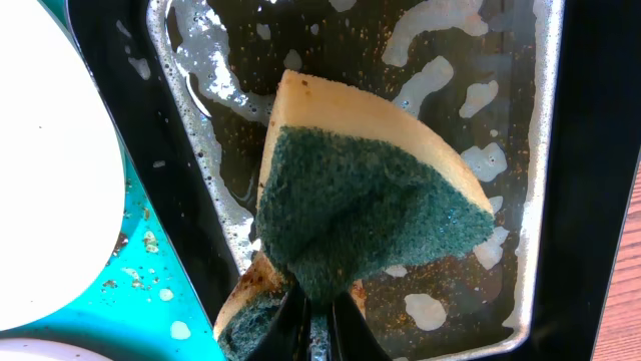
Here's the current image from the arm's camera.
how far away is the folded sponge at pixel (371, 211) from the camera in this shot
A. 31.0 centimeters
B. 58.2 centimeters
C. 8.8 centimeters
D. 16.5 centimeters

C.

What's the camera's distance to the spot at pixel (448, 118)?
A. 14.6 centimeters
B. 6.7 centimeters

A.

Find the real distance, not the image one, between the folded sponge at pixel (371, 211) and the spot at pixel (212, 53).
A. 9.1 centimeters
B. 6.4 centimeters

A.

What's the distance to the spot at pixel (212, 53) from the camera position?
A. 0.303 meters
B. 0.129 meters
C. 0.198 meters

B.

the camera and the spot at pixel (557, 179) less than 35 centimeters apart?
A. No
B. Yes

B.

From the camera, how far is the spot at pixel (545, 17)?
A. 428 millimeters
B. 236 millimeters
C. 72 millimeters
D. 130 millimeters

D.

